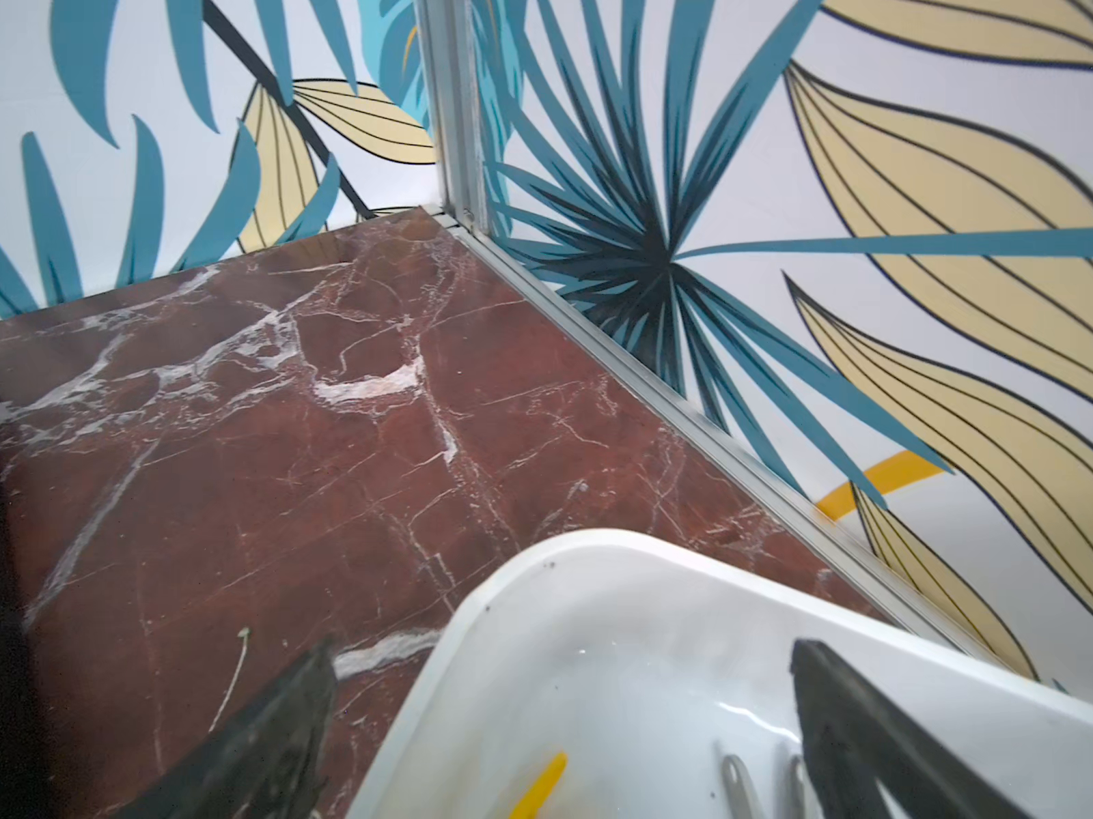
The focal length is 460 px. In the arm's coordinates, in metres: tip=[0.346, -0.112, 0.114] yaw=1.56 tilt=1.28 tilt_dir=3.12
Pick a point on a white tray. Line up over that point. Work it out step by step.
White tray: at (628, 568)
Going straight down, the gripper lands at: (554, 764)
Error right in the image ≈ 0.023 m
Error up in the image ≈ 0.042 m
Image right, in the arm's axes = (cos(yaw), sin(yaw)) = (cos(1.56), sin(1.56)) = (0.011, 1.000)
Image up, in the arm's axes = (-sin(yaw), cos(yaw)) = (-1.000, 0.011)
Move = error right × image right + error up × image up = 0.023 × (0.011, 1.000) + 0.042 × (-1.000, 0.011) = (-0.042, 0.023) m
Goal = tip + move = (0.346, -0.112) + (-0.042, 0.023) = (0.304, -0.089) m
Distance to move = √((-0.042)² + 0.023²) = 0.048 m
Already lined up (within 0.02 m)? 0.048 ≥ 0.02, so no
